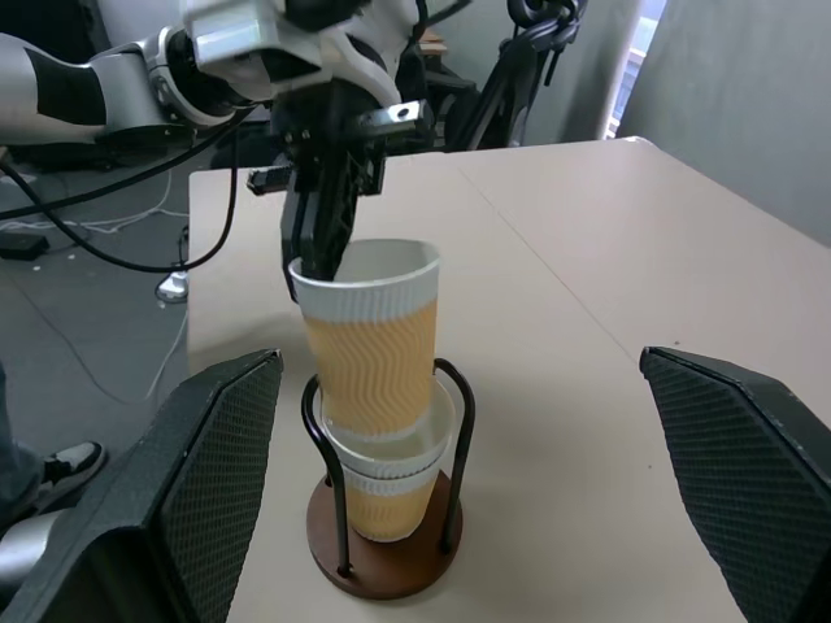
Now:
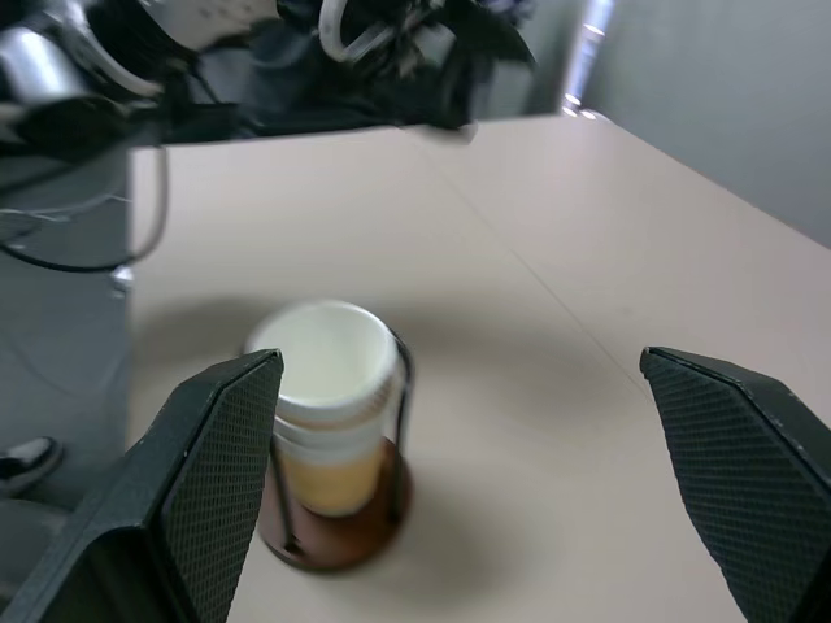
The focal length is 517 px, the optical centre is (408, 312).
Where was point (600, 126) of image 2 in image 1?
[644, 150]
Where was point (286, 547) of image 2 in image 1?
[340, 572]
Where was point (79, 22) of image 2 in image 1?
[163, 66]
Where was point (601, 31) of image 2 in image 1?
[644, 53]
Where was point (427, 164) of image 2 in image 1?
[472, 188]
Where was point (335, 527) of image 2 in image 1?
[389, 556]
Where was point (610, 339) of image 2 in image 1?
hidden
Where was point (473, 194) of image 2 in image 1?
[517, 219]
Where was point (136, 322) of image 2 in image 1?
[194, 342]
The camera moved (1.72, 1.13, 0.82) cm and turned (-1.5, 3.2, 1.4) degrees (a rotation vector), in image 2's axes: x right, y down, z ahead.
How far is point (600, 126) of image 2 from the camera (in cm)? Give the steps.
Same point in image 1: (644, 150)
Lens distortion: small
With the camera's turn undone = (644, 150) rotated by (1.5, -3.2, -1.4) degrees = (608, 134)
Disparity in x = 608 - 600 = 8 px, too small to triangulate
Depth by eye ~ 87.6 cm
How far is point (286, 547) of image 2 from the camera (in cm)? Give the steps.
Same point in image 1: (340, 572)
Lens distortion: small
With the camera's turn undone = (340, 572) rotated by (1.5, -3.2, -1.4) degrees = (318, 559)
Disparity in x = 318 - 286 = 32 px
Pixels from centre = 318 - 408 = -90 px
Depth = (focal length * move right - pixels from centre * move ahead) / disparity = (517 * 1.72 - (-90) * 0.82) / 32 = (889.24 - (-73.8)) / 32 = 963.04 / 32 = 30.1 cm
